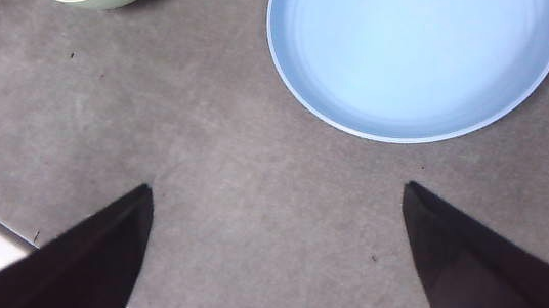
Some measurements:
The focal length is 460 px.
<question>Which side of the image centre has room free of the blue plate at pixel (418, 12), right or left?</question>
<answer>Left</answer>
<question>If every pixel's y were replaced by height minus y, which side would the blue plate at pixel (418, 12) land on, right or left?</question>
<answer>Right</answer>
